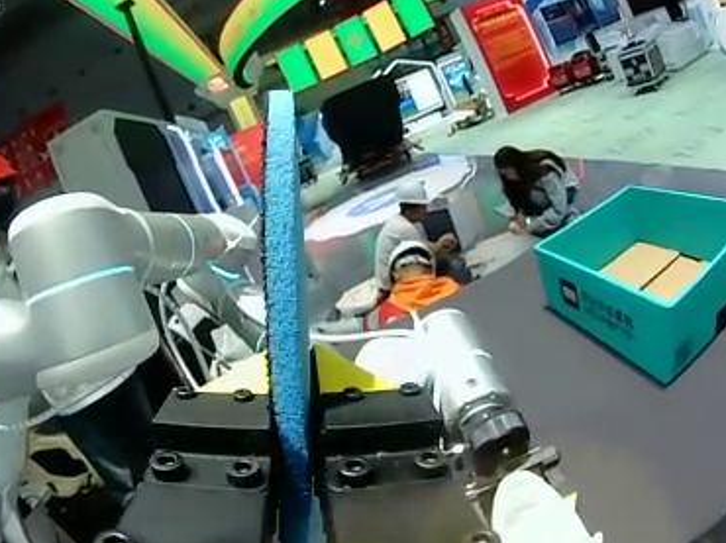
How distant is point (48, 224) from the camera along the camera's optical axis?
11.91 inches

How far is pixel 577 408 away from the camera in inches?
21.37

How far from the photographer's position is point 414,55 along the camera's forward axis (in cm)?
778.1

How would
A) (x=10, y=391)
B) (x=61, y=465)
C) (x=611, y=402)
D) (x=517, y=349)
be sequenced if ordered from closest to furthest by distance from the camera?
1. (x=10, y=391)
2. (x=611, y=402)
3. (x=517, y=349)
4. (x=61, y=465)

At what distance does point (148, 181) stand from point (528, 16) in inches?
306.56

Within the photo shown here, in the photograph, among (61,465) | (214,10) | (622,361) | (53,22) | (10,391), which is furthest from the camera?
(214,10)

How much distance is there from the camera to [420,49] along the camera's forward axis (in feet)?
25.528

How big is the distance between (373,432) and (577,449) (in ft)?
1.751

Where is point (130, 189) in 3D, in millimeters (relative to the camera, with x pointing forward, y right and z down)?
(4447, -2827, -943)

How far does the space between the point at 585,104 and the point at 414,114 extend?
3484mm

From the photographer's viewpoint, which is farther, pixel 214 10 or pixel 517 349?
pixel 214 10

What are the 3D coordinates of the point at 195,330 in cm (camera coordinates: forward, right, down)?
(221.6, -93.2, 35.8)

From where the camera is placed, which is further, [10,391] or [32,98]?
[32,98]

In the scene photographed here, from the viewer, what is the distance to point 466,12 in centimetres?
701.2

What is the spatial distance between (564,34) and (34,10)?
10178 millimetres

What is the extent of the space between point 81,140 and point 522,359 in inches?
213.76

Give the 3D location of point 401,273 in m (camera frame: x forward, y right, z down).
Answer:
(1.743, 0.160, 0.010)

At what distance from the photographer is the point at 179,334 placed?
205.5 cm

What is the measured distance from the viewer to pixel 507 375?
69.4cm

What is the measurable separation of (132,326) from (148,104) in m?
7.577

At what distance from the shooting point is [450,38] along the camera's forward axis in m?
7.745

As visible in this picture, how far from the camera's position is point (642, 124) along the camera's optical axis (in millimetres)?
3513
